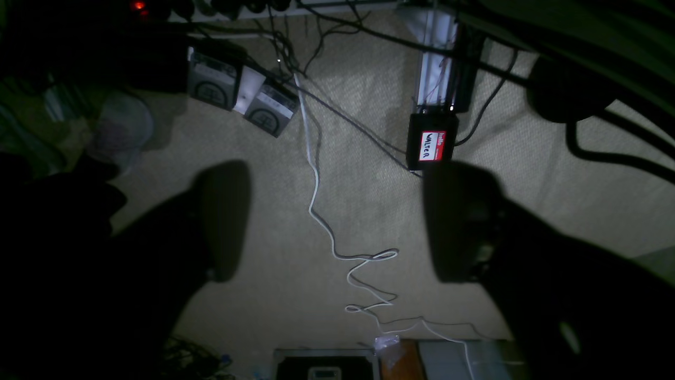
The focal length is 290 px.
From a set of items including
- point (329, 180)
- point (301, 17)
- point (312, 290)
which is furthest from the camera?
point (312, 290)

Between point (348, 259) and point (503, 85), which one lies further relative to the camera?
point (348, 259)

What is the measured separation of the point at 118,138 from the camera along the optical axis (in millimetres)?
650

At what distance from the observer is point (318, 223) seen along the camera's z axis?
873 mm

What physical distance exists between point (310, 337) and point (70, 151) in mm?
1091

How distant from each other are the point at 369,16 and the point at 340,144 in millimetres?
280

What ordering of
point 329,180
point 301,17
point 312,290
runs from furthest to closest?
point 312,290 → point 329,180 → point 301,17

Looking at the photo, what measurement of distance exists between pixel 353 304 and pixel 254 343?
58.2 cm

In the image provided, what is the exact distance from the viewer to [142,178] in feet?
2.659

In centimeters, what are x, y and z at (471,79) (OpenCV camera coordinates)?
(25.6, -21.1, 54.6)

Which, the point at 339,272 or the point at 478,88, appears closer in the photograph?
the point at 478,88

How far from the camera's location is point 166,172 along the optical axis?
790 millimetres

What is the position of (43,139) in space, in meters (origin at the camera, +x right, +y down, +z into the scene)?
(-0.740, -0.126, 0.727)

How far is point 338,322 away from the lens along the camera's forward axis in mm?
1193

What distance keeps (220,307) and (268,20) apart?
1076 millimetres

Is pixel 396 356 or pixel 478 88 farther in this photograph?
pixel 396 356

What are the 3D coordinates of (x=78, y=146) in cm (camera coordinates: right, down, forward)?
(-65.1, -10.8, 72.9)

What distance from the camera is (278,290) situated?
1.086m

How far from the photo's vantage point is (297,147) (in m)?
0.726

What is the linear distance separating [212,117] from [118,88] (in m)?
0.204

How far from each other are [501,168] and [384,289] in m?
0.586

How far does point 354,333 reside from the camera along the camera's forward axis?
4.067 ft

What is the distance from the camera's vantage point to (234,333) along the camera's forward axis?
51.16 inches
